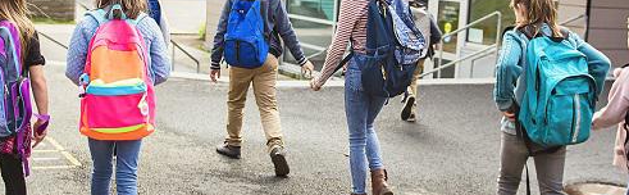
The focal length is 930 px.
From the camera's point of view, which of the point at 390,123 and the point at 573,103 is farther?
the point at 390,123

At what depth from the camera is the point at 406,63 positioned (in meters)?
5.38

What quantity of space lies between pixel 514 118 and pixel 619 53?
1096cm

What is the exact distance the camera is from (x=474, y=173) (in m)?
7.42

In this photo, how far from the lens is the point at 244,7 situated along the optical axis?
6.57 m

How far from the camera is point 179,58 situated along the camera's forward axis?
83.2ft

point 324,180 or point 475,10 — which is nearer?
point 324,180

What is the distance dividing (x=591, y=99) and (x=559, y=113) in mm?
222

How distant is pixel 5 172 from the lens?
447 centimetres

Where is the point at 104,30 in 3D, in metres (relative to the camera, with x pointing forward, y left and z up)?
(4.42, 1.00, 0.32)

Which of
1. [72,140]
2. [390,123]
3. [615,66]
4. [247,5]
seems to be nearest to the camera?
[247,5]

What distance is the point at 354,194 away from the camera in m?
5.62

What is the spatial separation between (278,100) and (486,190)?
398 centimetres

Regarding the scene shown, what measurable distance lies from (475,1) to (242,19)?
1059 centimetres

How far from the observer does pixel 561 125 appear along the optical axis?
455 centimetres

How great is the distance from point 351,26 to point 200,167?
214 centimetres

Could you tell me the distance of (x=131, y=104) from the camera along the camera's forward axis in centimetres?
437

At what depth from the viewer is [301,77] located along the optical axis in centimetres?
1946

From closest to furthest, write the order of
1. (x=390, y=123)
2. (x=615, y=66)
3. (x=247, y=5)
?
(x=247, y=5) < (x=390, y=123) < (x=615, y=66)

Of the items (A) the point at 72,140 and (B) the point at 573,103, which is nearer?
(B) the point at 573,103

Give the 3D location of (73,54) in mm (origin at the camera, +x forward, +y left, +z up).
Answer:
(4516, 1168, 208)

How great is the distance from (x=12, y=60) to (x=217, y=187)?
236cm

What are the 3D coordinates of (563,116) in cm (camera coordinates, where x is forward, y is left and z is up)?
(454, -120, -9)
